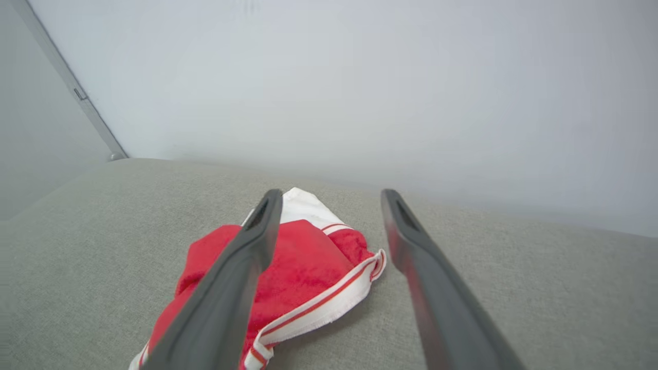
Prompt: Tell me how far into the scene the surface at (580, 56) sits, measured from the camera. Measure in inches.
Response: 12.8

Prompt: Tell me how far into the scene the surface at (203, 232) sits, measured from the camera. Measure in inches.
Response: 13.3

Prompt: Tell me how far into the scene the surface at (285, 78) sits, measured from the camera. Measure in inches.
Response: 19.2

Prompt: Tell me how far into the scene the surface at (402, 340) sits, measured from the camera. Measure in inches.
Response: 8.4

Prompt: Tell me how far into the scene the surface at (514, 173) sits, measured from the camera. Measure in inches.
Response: 17.6

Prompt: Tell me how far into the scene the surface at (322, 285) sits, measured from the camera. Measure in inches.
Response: 8.5

